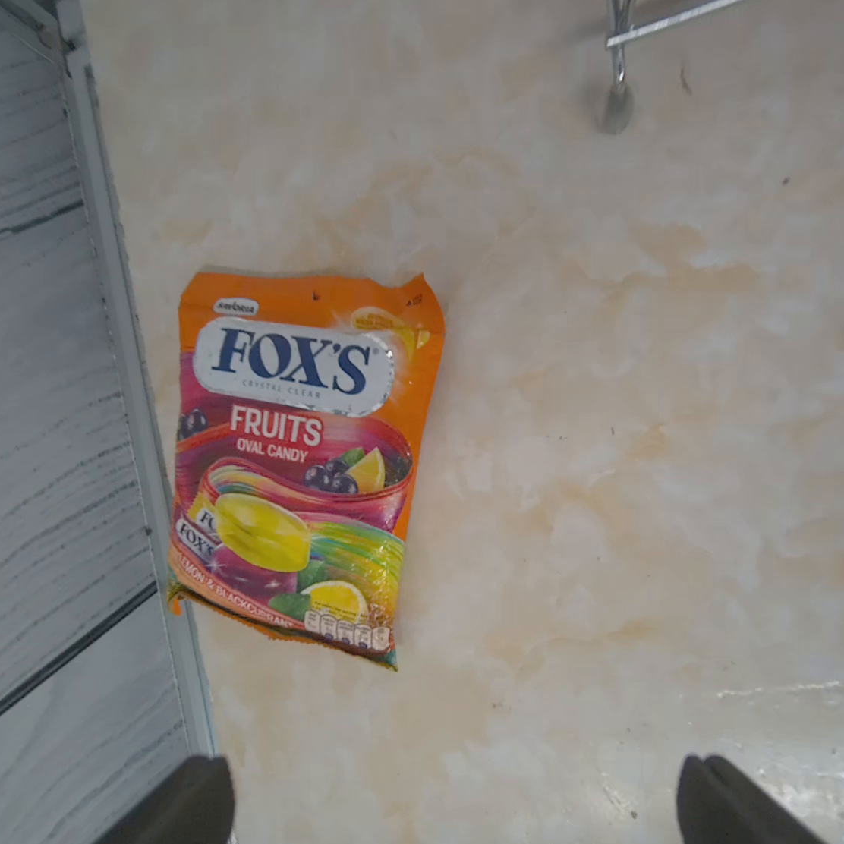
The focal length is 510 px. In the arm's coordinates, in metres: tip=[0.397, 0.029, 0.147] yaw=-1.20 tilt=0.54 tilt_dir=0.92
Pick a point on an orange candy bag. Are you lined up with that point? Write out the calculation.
Orange candy bag: at (312, 357)
Going straight down, the gripper lands at: (528, 600)
Offset right in the image ≈ -0.089 m
Offset up in the image ≈ 0.098 m
Image right, in the arm's axes = (cos(yaw), sin(yaw)) = (cos(-1.20), sin(-1.20)) = (0.362, -0.932)
Image up, in the arm's axes = (-sin(yaw), cos(yaw)) = (0.932, 0.362)
Move = offset right × image right + offset up × image up = -0.089 × (0.362, -0.932) + 0.098 × (0.932, 0.362) = (0.059, 0.118) m
New position = tip + move = (0.397, 0.029) + (0.059, 0.118) = (0.456, 0.147) m
Distance to move = √(0.059² + 0.118²) = 0.132 m
Lined up (within 0.02 m)? 0.132 ≥ 0.02, so no
